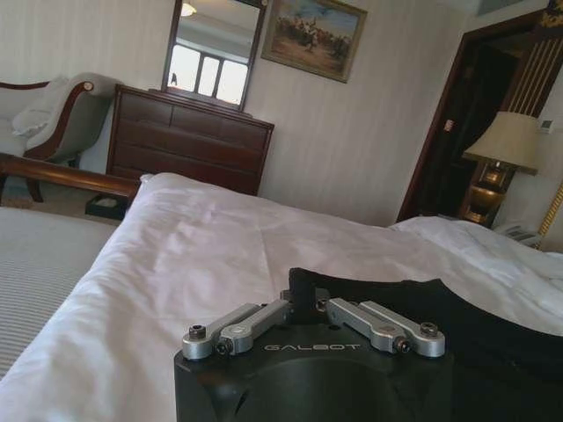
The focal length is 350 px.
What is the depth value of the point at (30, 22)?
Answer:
About 2.62 metres.
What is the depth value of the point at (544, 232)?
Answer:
About 2.04 metres.
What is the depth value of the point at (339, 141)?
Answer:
About 3.30 metres.
